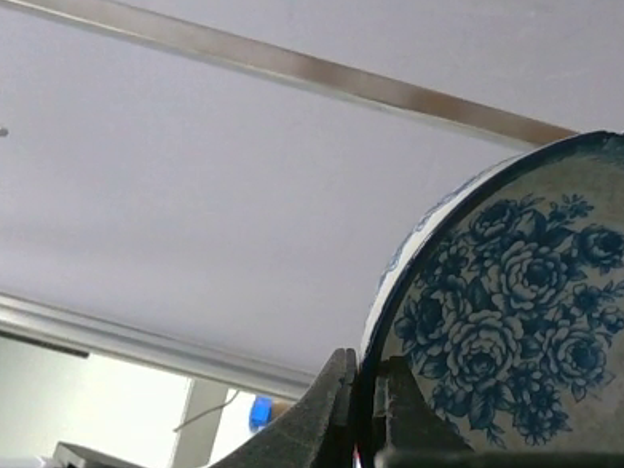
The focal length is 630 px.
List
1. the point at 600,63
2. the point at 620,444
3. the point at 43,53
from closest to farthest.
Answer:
the point at 620,444 < the point at 600,63 < the point at 43,53

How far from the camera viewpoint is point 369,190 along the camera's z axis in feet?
1.679

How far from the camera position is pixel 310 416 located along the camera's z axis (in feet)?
0.331

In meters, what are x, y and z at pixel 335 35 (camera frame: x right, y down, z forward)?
(0.016, -0.125, 0.412)

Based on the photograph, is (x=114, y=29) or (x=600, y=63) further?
(x=600, y=63)

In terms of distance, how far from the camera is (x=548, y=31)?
36.7cm

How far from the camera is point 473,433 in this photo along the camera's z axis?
15.9cm

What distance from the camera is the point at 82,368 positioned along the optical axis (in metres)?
3.102

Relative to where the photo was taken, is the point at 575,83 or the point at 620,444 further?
the point at 575,83

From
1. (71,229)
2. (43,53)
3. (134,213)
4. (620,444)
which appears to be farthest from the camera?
(71,229)

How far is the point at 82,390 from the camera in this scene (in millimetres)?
3034

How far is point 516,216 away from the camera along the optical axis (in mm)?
148

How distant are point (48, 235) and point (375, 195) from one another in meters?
0.360

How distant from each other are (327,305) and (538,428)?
49.2 centimetres

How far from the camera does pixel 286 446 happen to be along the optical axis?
3.44 inches

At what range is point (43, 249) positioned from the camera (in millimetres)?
701

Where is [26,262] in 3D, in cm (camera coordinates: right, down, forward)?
(-30.9, 3.3, 72.9)

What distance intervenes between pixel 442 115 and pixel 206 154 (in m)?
0.334

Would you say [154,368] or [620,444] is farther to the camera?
[154,368]

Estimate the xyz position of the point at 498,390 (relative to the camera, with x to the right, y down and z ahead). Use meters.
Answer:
(0.049, 0.041, 0.159)

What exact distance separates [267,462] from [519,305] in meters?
0.095

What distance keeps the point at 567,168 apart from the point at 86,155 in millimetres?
498

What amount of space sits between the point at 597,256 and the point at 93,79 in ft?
1.431
